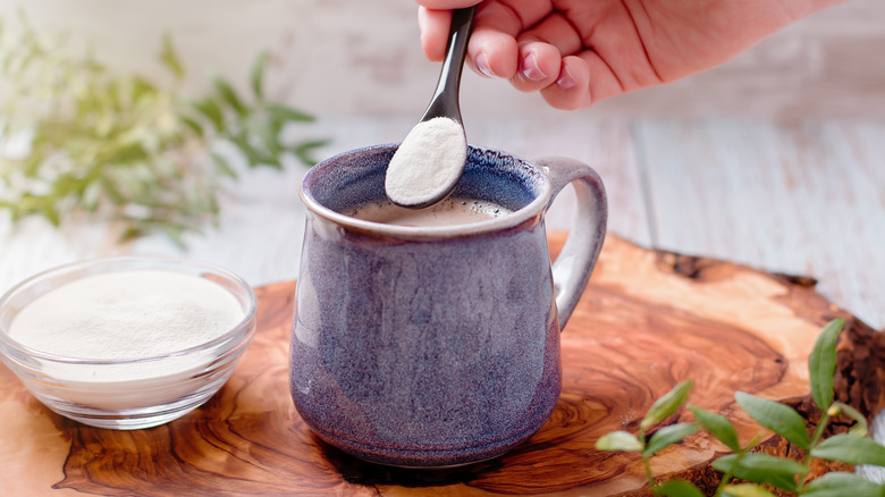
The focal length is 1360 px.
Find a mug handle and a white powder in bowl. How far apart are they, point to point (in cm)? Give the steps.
Mug handle: at (579, 234), depth: about 49.5 cm
White powder in bowl: at (127, 316), depth: about 48.4 cm
Offset across the image: about 16.5 cm
Depth offset = 49.5 - 48.4 = 1.1 cm
Total distance = sqrt(offset across the image^2 + depth offset^2) = sqrt(16.5^2 + 1.1^2) = 16.5 cm
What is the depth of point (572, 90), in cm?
53.0
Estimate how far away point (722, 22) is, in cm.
56.8
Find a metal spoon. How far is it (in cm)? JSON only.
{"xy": [430, 140], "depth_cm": 46.2}
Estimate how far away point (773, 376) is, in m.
0.507
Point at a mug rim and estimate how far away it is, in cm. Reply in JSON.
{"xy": [430, 229], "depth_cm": 41.2}
